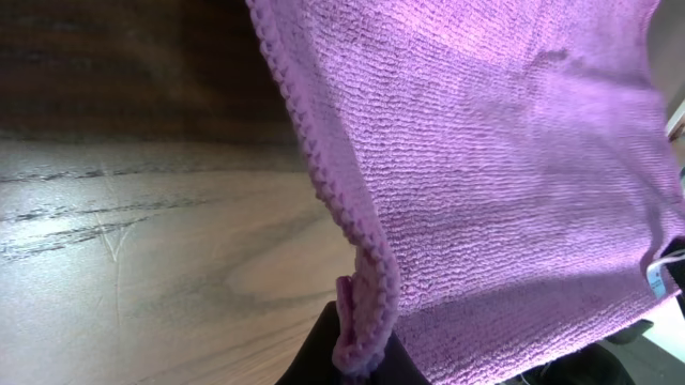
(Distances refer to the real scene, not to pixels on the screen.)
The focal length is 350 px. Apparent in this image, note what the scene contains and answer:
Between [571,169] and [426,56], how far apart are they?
13.6 cm

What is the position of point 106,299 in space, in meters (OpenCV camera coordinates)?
(-0.068, 0.030, 0.098)

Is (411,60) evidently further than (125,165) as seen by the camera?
Yes

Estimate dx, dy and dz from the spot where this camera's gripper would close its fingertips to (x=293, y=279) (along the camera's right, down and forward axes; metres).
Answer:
(-0.022, 0.004, 0.058)

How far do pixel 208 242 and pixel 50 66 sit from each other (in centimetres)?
6.2

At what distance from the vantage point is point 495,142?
154 mm

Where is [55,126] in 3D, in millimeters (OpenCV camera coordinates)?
(-59, -14, 70)

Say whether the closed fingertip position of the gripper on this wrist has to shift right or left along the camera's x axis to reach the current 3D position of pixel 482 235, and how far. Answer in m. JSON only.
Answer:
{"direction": "right", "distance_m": 0.060}

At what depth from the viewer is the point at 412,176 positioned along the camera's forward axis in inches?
4.85

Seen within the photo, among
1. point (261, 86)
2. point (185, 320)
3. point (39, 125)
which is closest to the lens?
point (39, 125)

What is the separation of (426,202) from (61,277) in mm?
110

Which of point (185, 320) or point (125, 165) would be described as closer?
point (125, 165)

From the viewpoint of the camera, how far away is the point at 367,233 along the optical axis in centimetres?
7.4

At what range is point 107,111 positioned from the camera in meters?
0.074

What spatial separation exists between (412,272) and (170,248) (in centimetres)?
7.7

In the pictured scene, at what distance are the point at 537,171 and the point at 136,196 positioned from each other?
0.585 ft

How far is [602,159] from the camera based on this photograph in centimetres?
21.9

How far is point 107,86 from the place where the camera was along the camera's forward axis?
7.2 cm

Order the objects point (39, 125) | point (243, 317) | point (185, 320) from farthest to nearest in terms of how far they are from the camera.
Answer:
1. point (243, 317)
2. point (185, 320)
3. point (39, 125)

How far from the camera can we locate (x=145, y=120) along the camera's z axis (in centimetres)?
8.0

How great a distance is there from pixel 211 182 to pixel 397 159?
6.0 centimetres

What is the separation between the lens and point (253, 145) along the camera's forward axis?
10.3cm

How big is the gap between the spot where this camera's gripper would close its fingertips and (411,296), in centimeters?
3.4

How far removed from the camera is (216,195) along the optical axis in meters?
0.103

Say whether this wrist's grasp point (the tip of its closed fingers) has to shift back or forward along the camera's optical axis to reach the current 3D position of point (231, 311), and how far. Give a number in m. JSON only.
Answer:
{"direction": "forward", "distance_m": 0.041}

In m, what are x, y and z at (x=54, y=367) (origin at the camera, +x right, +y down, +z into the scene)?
(-0.083, 0.050, 0.098)

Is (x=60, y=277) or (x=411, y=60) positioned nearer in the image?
(x=60, y=277)
